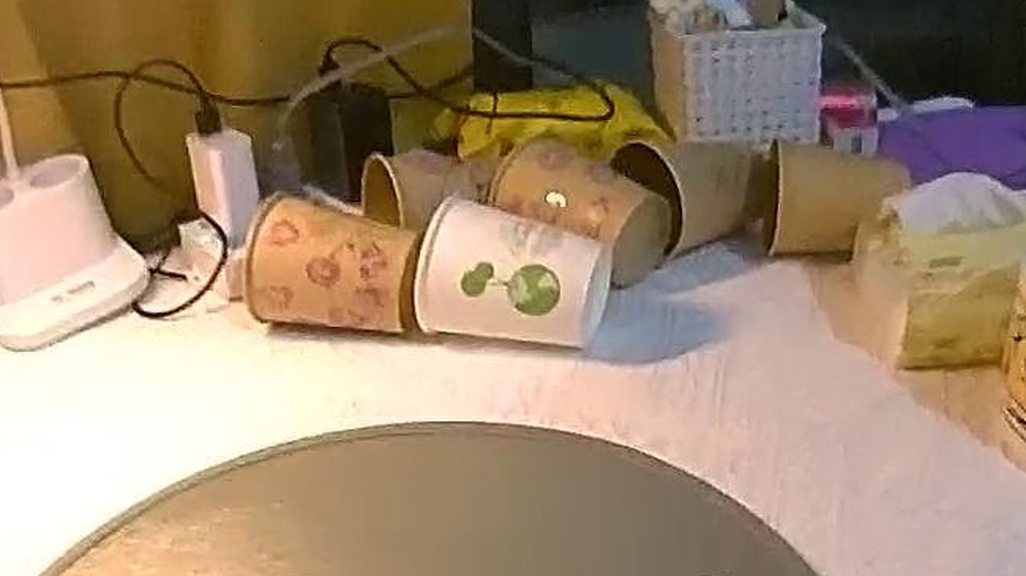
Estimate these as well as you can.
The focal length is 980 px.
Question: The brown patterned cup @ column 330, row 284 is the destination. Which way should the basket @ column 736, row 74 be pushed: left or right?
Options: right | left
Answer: left

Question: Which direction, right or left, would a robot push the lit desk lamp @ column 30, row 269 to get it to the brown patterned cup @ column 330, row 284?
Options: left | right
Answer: right

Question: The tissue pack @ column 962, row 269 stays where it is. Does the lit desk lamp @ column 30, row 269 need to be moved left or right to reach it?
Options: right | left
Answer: right

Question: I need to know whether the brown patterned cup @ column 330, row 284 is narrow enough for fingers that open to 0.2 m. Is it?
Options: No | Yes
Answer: Yes

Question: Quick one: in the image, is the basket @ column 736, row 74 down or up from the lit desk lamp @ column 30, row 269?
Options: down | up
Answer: up

